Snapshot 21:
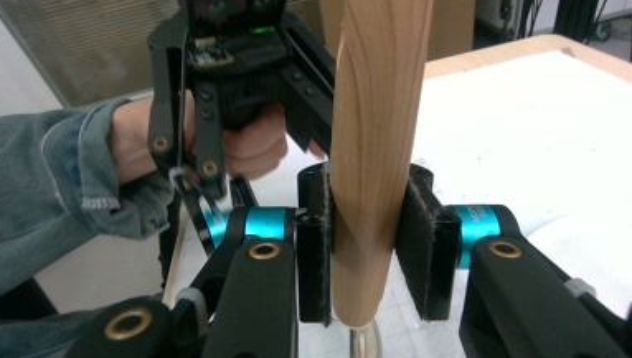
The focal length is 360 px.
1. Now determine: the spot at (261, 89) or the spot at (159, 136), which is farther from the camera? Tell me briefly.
Looks like the spot at (261, 89).
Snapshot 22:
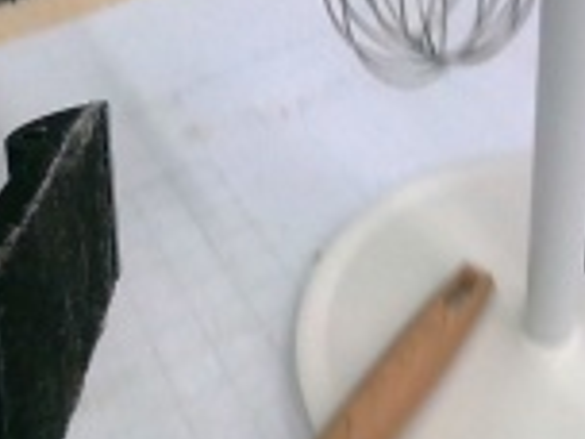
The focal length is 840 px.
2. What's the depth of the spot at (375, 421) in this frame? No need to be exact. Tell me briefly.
About 31 cm.
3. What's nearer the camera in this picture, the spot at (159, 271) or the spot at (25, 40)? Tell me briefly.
The spot at (159, 271).
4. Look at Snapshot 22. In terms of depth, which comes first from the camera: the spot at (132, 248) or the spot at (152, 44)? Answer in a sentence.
The spot at (132, 248) is in front.
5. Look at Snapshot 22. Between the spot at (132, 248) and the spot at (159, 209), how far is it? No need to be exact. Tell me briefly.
Close to 3 cm.
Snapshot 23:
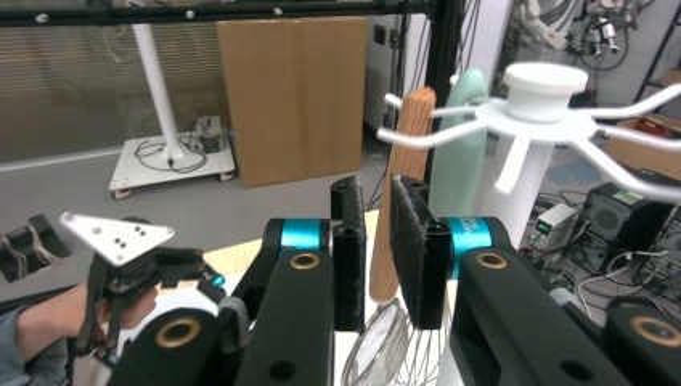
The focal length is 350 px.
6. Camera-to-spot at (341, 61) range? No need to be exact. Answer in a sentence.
It's about 184 cm away.
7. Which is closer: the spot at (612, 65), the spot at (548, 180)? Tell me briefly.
Should be the spot at (548, 180).
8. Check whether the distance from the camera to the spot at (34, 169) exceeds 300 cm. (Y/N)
N.
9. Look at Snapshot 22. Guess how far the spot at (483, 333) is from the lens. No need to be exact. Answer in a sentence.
The camera is 35 cm from the spot at (483, 333).
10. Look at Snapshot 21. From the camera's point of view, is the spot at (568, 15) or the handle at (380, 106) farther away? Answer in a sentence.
The spot at (568, 15) is more distant.
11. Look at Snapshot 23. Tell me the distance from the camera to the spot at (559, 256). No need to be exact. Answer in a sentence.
That's 151 cm.
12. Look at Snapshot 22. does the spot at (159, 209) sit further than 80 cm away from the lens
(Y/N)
N.
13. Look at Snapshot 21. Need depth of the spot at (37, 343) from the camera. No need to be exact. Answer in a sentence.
The camera is 32 cm from the spot at (37, 343).
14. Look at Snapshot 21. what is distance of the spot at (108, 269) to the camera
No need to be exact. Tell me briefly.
Roughly 129 cm from the viewpoint.
